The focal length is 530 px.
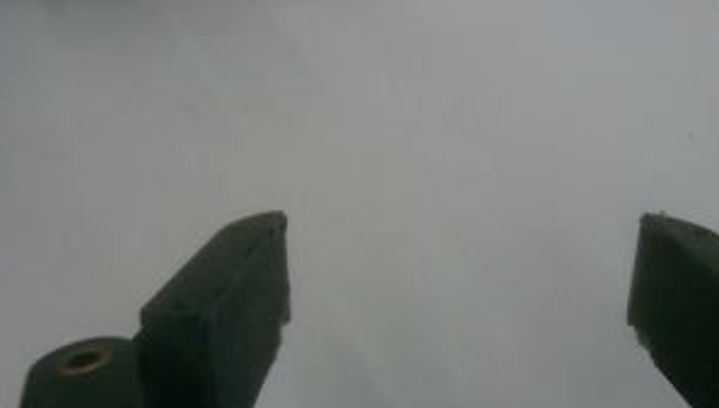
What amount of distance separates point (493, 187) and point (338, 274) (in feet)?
0.27

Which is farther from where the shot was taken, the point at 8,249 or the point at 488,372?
the point at 8,249

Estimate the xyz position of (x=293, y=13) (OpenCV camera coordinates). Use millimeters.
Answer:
(-37, -110, 307)

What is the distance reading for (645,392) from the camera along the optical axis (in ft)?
0.59

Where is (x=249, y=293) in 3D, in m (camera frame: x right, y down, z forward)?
(-0.017, 0.014, 0.082)

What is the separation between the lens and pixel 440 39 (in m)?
0.30

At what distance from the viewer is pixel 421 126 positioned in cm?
25.7

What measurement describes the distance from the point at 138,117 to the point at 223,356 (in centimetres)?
20.4

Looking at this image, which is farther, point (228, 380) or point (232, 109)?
point (232, 109)

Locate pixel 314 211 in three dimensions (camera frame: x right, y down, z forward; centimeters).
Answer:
(-1.8, 0.3, 22.3)

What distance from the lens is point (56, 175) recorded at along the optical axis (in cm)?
22.7

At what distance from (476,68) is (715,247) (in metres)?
0.22

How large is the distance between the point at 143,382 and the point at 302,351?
0.12 metres

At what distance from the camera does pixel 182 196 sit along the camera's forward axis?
0.735 feet

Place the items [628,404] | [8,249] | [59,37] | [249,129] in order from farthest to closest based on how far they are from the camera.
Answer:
[59,37], [249,129], [8,249], [628,404]

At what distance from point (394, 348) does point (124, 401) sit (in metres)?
0.14

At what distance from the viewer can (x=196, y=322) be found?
6.8cm

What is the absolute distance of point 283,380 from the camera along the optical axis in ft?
0.59

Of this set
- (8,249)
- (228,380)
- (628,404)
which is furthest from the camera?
(8,249)

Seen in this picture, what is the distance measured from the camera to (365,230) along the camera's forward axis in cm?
21.8

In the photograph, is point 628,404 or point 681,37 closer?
point 628,404

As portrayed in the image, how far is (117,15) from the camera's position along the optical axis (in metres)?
0.29

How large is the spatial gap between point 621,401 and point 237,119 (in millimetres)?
201
